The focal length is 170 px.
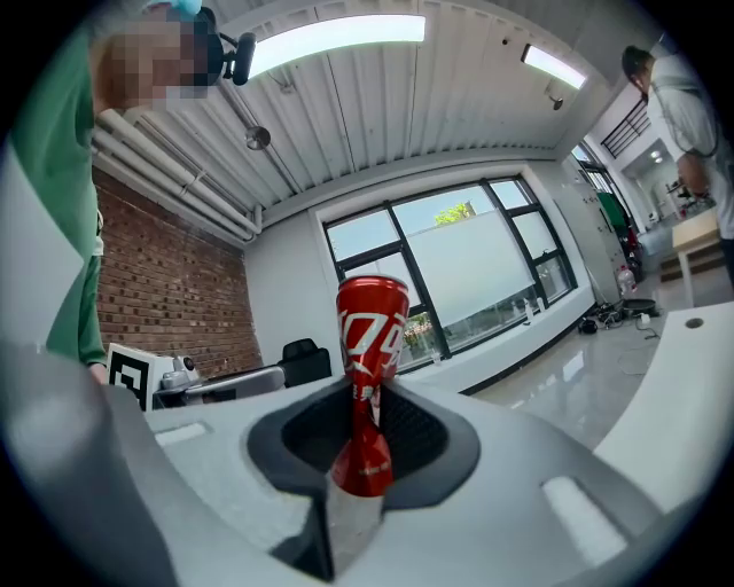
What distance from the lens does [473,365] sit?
61.84 inches

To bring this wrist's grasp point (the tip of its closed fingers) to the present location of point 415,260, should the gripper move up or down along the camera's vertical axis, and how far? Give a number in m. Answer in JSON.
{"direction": "up", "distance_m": 0.445}

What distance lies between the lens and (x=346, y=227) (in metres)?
2.295

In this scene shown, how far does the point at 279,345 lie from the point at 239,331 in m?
0.473

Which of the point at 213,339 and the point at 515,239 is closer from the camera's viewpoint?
the point at 213,339

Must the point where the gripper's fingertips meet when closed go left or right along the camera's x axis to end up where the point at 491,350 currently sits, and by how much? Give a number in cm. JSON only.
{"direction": "right", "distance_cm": 131.5}

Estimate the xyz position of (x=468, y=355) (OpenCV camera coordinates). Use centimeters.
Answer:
(108.3, 68.9, 167.4)

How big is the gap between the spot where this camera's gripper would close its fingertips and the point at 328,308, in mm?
1781

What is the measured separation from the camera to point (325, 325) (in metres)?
1.807

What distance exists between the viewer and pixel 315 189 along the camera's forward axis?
195.0 cm

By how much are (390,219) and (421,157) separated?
952 millimetres

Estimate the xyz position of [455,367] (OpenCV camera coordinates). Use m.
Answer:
(0.892, 0.768, 1.589)

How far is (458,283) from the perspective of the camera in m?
2.040

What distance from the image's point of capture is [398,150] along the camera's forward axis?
5.791ft

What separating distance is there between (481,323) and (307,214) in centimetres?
261.8

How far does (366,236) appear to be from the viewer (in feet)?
7.362

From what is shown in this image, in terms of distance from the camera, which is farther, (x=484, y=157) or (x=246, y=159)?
(x=484, y=157)

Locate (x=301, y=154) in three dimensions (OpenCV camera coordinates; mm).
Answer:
(-707, -1446, 1449)

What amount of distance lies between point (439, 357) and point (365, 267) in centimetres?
139.0

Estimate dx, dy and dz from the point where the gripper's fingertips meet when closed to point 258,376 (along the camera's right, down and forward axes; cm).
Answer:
(-11.3, 3.8, 5.2)

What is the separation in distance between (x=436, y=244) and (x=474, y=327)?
1.168m

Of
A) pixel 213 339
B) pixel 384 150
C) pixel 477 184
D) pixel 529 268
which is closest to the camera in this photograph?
pixel 213 339

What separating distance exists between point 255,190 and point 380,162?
156.9 centimetres

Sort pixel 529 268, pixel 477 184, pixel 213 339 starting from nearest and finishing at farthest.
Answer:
1. pixel 213 339
2. pixel 529 268
3. pixel 477 184

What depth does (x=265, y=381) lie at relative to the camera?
0.526ft

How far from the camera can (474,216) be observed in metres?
2.165

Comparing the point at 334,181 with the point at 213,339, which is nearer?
the point at 213,339
